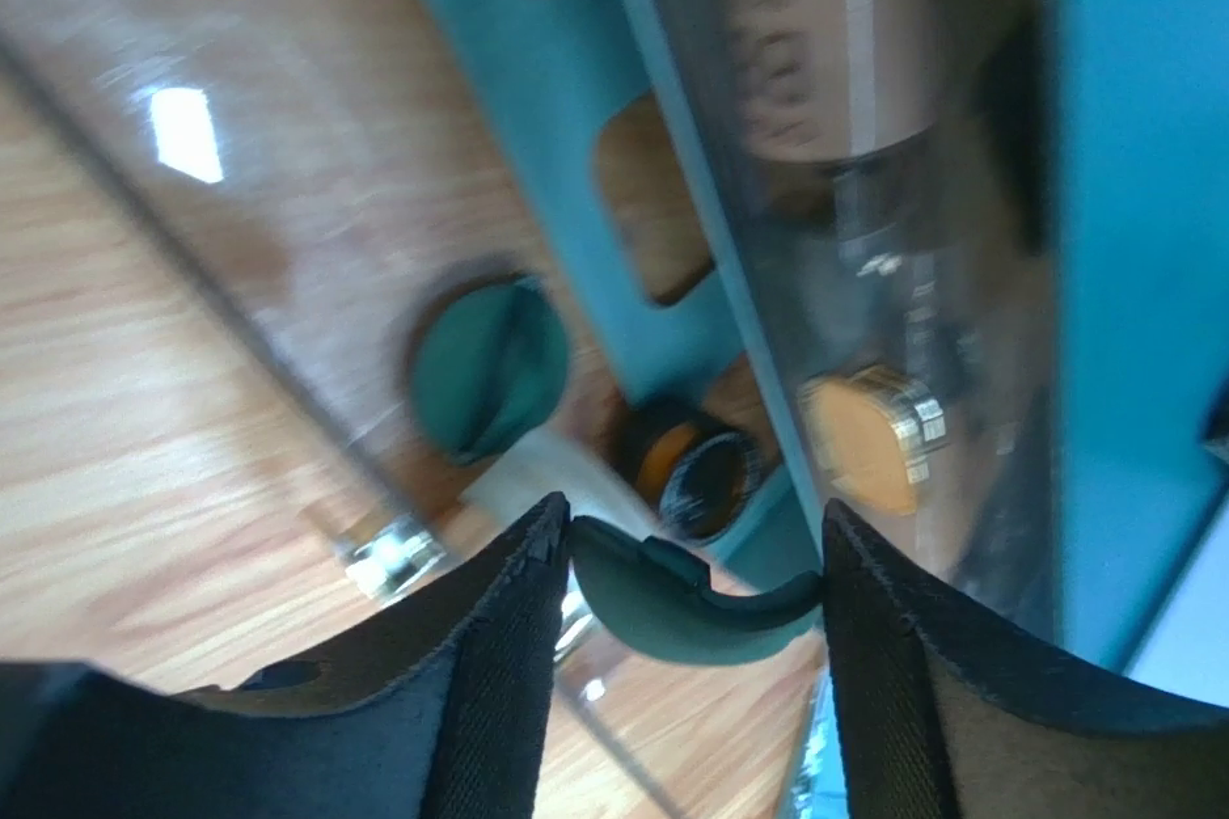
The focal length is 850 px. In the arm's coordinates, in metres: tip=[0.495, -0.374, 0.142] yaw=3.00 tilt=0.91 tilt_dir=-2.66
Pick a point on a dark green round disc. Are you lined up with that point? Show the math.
Dark green round disc: at (695, 613)
Going straight down, the gripper lands at: (366, 351)
Error right in the image ≈ -0.010 m, ignoring height (the point only appears right of the landing spot because of the viewpoint)
Error up in the image ≈ -0.010 m
Image right, in the arm's axes = (cos(yaw), sin(yaw)) = (cos(3.00), sin(3.00)) = (-0.990, 0.141)
Image up, in the arm's axes = (-sin(yaw), cos(yaw)) = (-0.141, -0.990)
Move = error right × image right + error up × image up = -0.010 × (-0.990, 0.141) + (-0.010) × (-0.141, -0.990) = (0.011, 0.008) m
Goal = tip + move = (0.495, -0.374) + (0.011, 0.008) = (0.506, -0.366) m
Length of the move = √(0.011² + 0.008²) = 0.014 m
Lined up (within 0.02 m)? 0.014 < 0.02, so yes
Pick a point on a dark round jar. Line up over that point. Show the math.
Dark round jar: at (699, 476)
Going straight down, the gripper lands at: (366, 351)
Error right in the image ≈ 0.095 m
Error up in the image ≈ -0.060 m
Image right, in the arm's axes = (cos(yaw), sin(yaw)) = (cos(3.00), sin(3.00)) = (-0.990, 0.141)
Image up, in the arm's axes = (-sin(yaw), cos(yaw)) = (-0.141, -0.990)
Move = error right × image right + error up × image up = 0.095 × (-0.990, 0.141) + (-0.060) × (-0.141, -0.990) = (-0.086, 0.073) m
Goal = tip + move = (0.495, -0.374) + (-0.086, 0.073) = (0.409, -0.301) m
Length of the move = √((-0.086)² + 0.073²) = 0.113 m
Lined up to begin with (within 0.02 m)? 0.113 ≥ 0.02, so no
